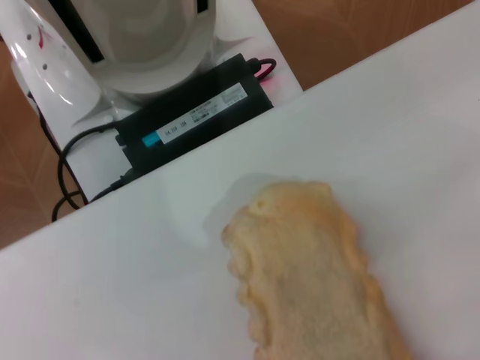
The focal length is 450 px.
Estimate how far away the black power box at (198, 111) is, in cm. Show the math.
Physical span ≈ 22.7 cm
Endpoints: (124, 152), (257, 80)
Span in the image = √((257 − 124)² + (152 − 80)²) = 151 px
Depth = focal length × physical span ÷ span in the image = 450 × 22.7 ÷ 151 = 67.6 cm
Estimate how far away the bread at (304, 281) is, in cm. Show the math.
Physical span ≈ 5.8 cm
Endpoints: (239, 301), (367, 264)
Span in the image = √((367 − 239)² + (301 − 264)²) = 133 px
Depth = focal length × physical span ÷ span in the image = 450 × 5.8 ÷ 133 = 19.6 cm
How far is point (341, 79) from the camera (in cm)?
24.6
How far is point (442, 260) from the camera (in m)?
0.233
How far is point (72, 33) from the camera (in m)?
0.506
